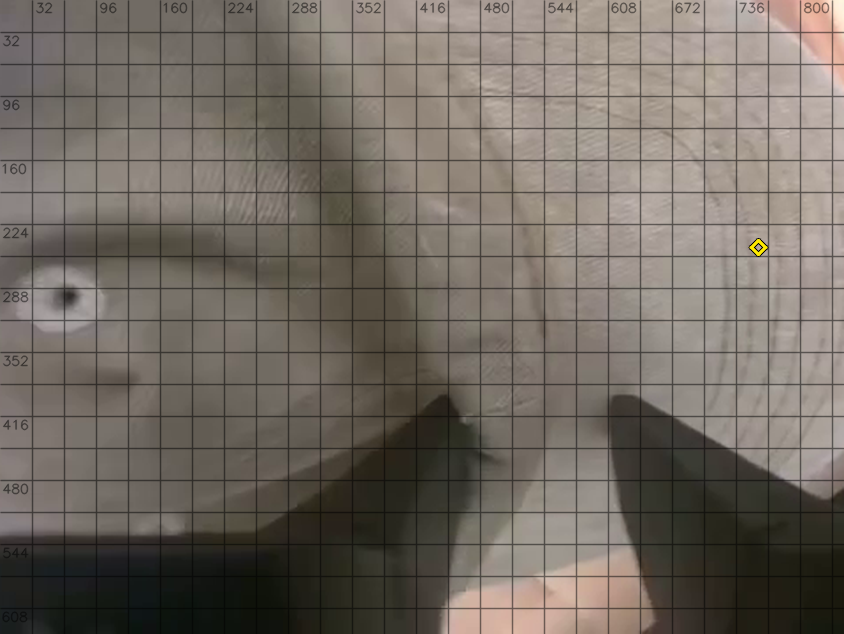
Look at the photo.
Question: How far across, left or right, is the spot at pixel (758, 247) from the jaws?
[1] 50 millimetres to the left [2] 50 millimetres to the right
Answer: [2]

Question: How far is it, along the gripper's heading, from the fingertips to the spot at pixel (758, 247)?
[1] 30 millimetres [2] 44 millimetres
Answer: [1]

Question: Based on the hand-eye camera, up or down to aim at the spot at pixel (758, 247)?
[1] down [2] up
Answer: [2]

